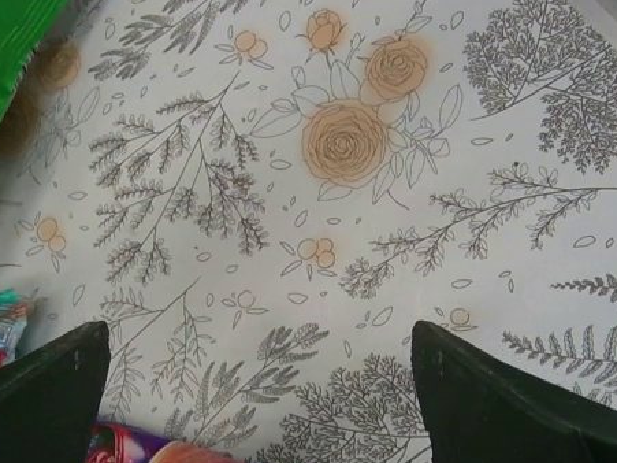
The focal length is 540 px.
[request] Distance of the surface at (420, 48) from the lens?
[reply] About 25.2 cm.
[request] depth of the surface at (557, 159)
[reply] About 23.6 cm.
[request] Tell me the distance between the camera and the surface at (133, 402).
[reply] About 24.7 cm.
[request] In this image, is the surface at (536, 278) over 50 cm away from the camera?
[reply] No.
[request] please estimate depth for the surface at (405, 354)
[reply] About 23.3 cm.
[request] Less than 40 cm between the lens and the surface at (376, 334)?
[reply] Yes.
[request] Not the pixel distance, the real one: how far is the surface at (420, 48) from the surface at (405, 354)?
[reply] About 13.6 cm.
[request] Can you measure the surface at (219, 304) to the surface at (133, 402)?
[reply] About 6.4 cm.
